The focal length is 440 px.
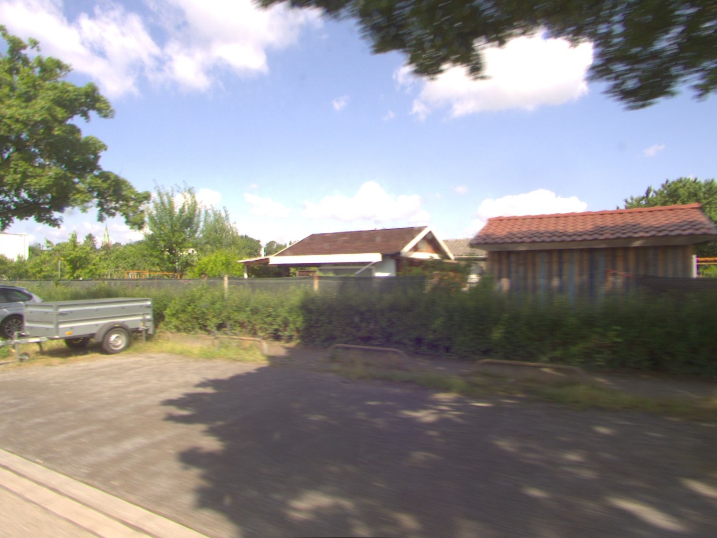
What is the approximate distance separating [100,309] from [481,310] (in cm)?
768

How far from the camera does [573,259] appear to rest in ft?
33.3

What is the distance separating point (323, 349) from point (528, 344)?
4.34 meters

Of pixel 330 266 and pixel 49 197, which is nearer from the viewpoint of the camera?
pixel 49 197

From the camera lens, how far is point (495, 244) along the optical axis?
10496 millimetres

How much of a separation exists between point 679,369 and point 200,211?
55.7ft

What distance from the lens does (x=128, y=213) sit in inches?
419

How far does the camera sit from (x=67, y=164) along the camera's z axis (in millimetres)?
9551

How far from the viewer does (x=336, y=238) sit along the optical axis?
14.8m

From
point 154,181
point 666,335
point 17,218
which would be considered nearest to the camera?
point 666,335

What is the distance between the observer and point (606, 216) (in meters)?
11.4

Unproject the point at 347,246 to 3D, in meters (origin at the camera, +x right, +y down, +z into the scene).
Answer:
(-0.37, -0.67, 13.53)

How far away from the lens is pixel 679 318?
7.26 metres

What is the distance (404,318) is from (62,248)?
26581 millimetres

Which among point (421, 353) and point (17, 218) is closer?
point (421, 353)

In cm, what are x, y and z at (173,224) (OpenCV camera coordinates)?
(-772, -178, 1806)

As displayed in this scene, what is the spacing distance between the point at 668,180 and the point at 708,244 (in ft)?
125

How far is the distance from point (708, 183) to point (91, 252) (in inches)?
1905

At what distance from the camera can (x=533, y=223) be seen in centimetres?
1192

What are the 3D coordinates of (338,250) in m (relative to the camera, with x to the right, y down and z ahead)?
(-0.61, -0.54, 13.34)

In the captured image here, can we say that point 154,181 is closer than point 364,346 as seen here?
No

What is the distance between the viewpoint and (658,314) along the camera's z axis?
24.5ft

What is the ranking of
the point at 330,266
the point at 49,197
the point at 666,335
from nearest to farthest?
1. the point at 666,335
2. the point at 49,197
3. the point at 330,266
